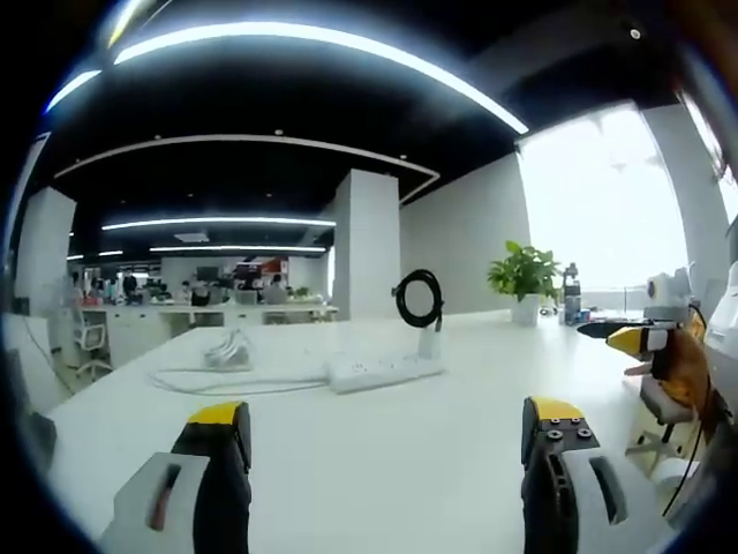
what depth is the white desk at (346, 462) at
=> 0.16 m
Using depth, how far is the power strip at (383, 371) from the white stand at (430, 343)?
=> 0.09 m
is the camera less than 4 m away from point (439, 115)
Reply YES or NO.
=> YES
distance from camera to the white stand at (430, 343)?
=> 0.39 m
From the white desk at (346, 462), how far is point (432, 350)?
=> 0.26 m
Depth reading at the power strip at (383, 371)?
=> 0.35 m
